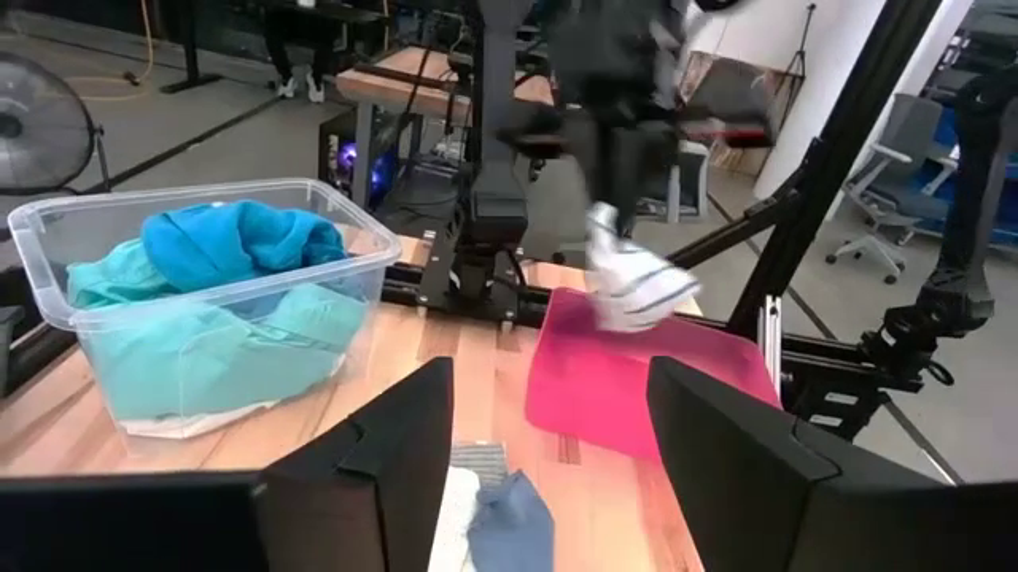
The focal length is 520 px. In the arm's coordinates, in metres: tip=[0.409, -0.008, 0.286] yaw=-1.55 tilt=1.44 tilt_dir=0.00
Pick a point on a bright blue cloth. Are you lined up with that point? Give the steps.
Bright blue cloth: at (239, 240)
Spot straight below the gripper: below the image
Gap right in the image ≈ -0.217 m
Gap up in the image ≈ 0.308 m
Image right, in the arm's axes = (cos(yaw), sin(yaw)) = (cos(-1.55), sin(-1.55)) = (0.021, -1.000)
Image up, in the arm's axes = (-sin(yaw), cos(yaw)) = (1.000, 0.021)
Move = gap right × image right + gap up × image up = -0.217 × (0.021, -1.000) + 0.308 × (1.000, 0.021) = (0.303, 0.223) m
Target = tip + move = (0.409, -0.008) + (0.303, 0.223) = (0.712, 0.215) m
Distance to move = √(0.303² + 0.223²) = 0.376 m
Lined up (within 0.02 m)? 0.376 ≥ 0.02, so no
